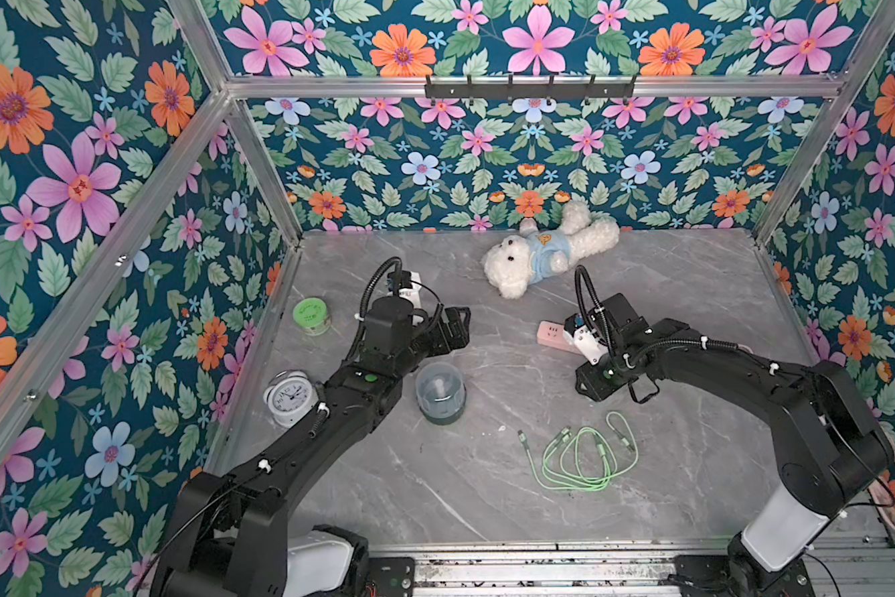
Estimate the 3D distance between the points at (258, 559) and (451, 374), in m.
0.495
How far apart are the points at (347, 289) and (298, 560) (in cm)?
68.6
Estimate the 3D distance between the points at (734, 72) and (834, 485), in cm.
77.6
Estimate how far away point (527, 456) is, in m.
0.878
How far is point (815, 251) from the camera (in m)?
1.075
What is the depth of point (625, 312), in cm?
75.2
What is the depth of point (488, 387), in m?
0.969
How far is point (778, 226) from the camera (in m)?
1.214
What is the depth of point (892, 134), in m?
0.864
